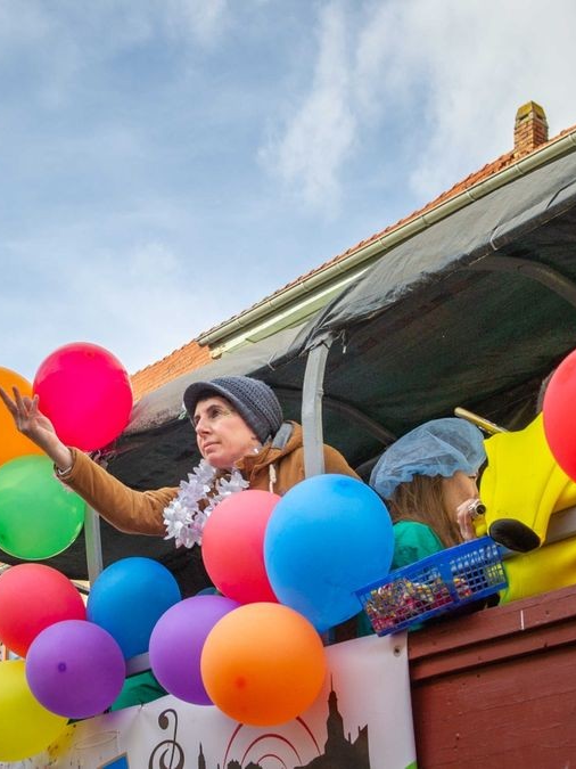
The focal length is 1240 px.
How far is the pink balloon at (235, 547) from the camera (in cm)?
396.5
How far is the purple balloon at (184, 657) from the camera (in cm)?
404.7
